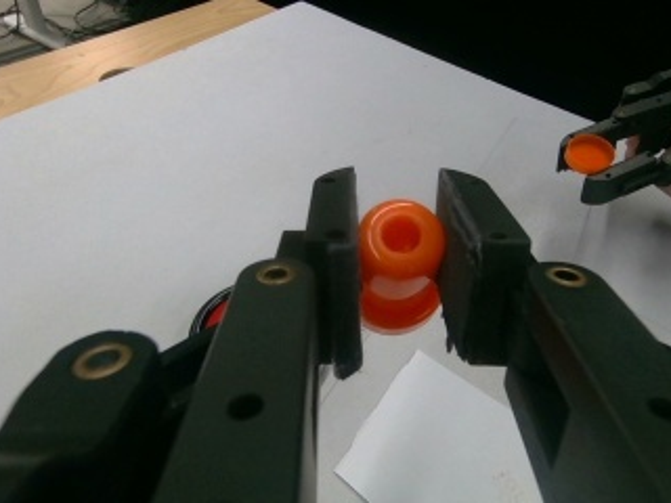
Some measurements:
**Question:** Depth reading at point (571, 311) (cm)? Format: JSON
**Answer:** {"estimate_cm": 6.4}

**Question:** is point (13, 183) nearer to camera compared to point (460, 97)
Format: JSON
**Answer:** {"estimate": true}

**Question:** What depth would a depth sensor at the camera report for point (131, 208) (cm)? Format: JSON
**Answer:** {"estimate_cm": 28.8}

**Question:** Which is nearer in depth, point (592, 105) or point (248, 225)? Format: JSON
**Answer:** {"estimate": "point (248, 225)"}

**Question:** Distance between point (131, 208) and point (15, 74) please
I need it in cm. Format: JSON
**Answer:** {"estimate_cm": 22.9}

